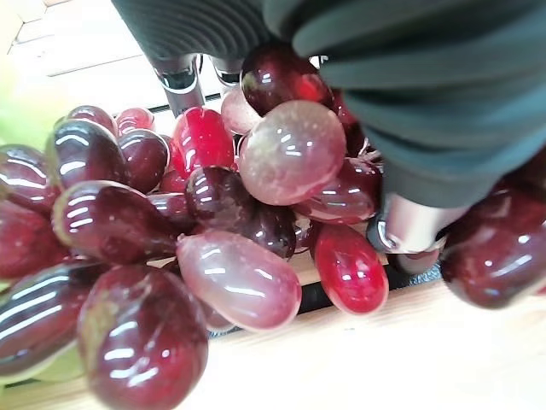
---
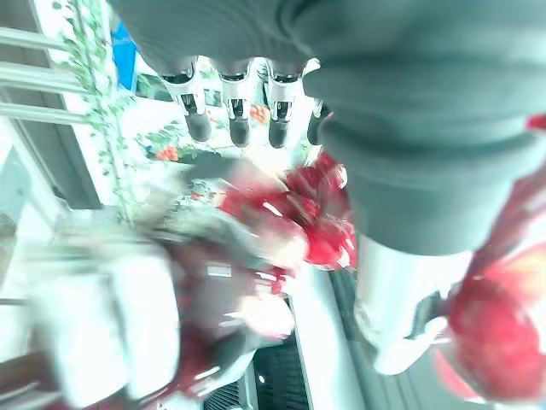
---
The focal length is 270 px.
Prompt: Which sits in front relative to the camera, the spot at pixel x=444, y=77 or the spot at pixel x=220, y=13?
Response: It's the spot at pixel x=444, y=77.

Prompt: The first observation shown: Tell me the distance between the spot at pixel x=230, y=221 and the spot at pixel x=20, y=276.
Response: approx 6.1 cm

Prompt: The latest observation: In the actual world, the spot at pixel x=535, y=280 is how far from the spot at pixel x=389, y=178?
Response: 13.8 cm or so.

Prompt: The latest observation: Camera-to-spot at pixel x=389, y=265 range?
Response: Maybe 8.4 cm.

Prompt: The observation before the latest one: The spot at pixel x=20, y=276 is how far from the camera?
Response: That's 7.5 cm.

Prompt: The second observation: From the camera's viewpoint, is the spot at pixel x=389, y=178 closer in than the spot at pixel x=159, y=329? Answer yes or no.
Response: Yes.

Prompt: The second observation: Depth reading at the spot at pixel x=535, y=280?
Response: It's 13.7 cm away.

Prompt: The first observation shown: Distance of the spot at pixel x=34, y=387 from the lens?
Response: The spot at pixel x=34, y=387 sits about 11.9 cm away.

